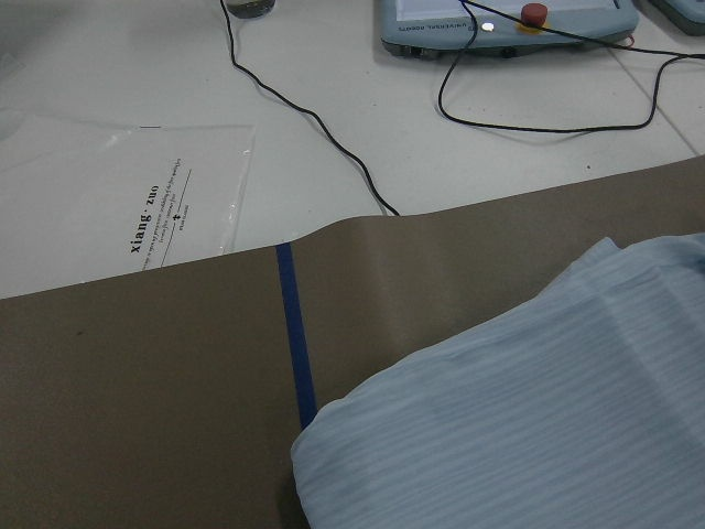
| nearer to lens (pixel (629, 67) / pixel (153, 312)) | pixel (153, 312) |
| depth order pixel (490, 299) vs pixel (153, 155) - farther | pixel (153, 155) |
| pixel (582, 82) depth (from camera) | 0.579 metres |
| pixel (204, 263) depth (from camera) | 0.343 metres |
